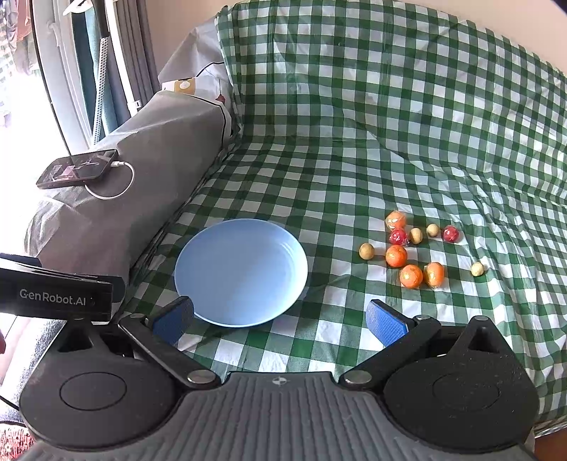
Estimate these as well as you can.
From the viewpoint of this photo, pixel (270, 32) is 20.9 in away.
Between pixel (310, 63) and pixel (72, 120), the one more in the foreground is pixel (310, 63).
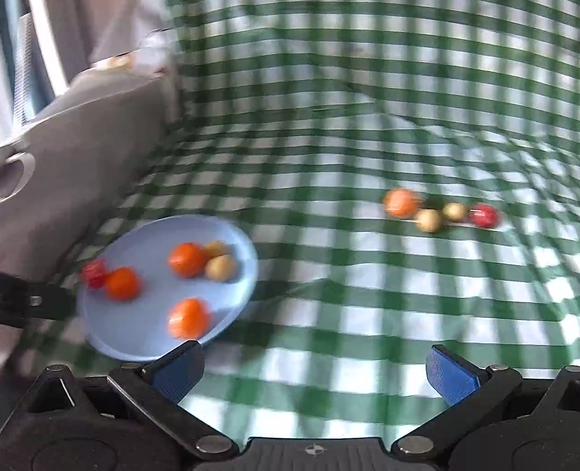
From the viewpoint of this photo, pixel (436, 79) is 21.7 in away.
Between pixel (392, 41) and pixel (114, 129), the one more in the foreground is pixel (114, 129).
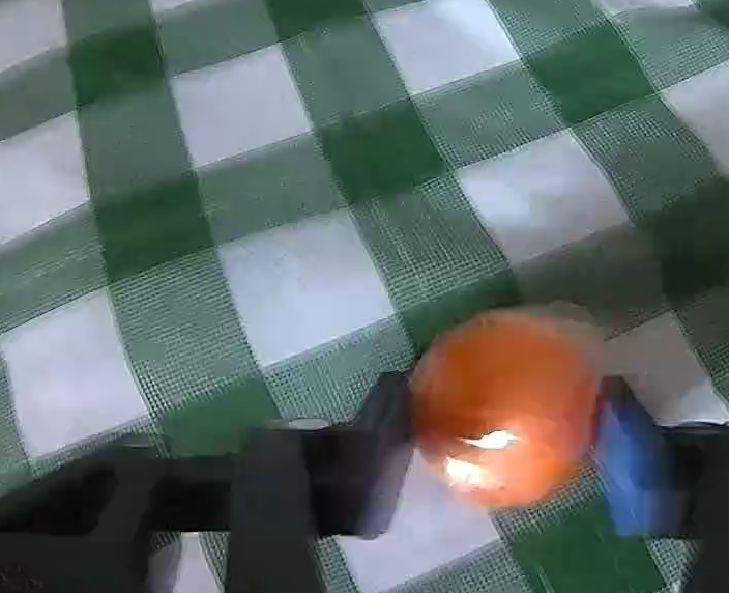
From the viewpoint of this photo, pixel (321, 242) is 7.1 in away.
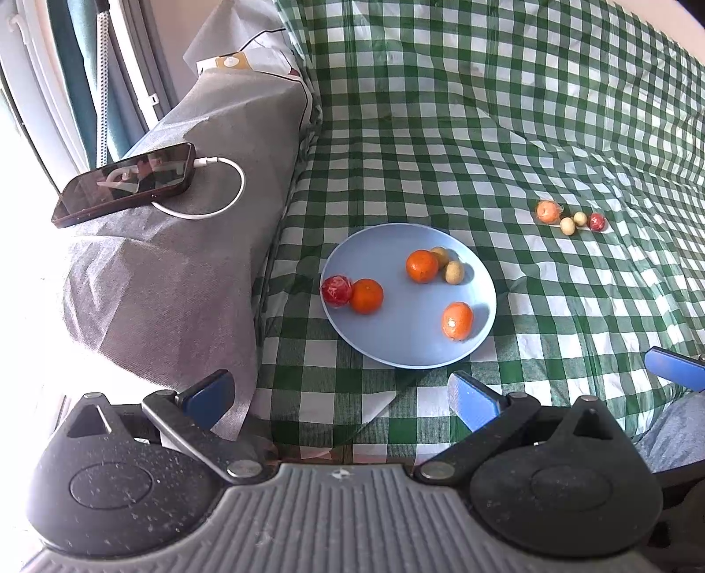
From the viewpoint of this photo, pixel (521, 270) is 15.4 in away.
